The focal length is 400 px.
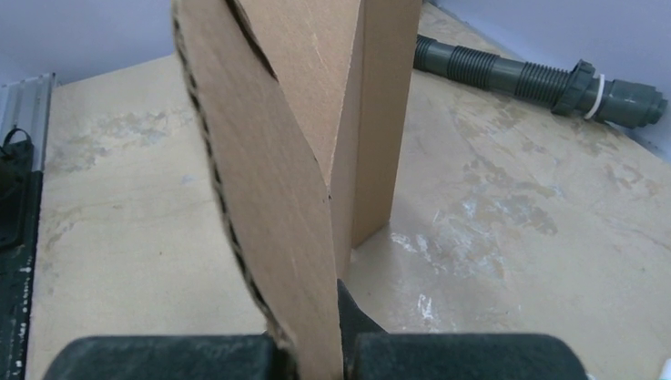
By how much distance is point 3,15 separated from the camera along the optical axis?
61.1 cm

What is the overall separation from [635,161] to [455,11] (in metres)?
0.447

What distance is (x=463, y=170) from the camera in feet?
1.553

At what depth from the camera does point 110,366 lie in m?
0.031

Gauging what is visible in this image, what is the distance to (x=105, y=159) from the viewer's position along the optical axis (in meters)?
0.536

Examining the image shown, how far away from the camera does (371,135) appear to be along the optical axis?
12.44 inches

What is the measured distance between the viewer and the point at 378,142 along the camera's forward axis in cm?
32.7

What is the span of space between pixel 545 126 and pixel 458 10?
355 mm

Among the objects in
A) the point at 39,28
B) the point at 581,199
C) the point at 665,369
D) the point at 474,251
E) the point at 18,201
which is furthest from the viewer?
the point at 39,28

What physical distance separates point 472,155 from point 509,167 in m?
0.045

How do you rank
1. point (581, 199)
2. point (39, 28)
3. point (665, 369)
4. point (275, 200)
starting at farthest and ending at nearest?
point (39, 28) > point (581, 199) > point (665, 369) > point (275, 200)

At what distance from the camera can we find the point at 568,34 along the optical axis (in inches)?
22.39

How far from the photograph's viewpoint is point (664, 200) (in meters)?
0.424

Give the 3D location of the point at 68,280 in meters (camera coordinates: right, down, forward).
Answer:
(-0.283, 0.095, 0.409)

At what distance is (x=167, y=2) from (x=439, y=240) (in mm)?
608

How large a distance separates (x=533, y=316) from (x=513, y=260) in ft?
0.194

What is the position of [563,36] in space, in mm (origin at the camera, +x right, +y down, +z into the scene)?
(330, -221, 578)

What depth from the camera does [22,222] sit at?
45.9cm

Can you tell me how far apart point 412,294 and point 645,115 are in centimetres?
36.2

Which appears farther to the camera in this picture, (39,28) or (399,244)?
(39,28)

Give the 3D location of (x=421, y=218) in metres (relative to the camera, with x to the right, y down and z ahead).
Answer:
(0.093, 0.031, 0.431)

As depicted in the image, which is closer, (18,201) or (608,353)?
(608,353)
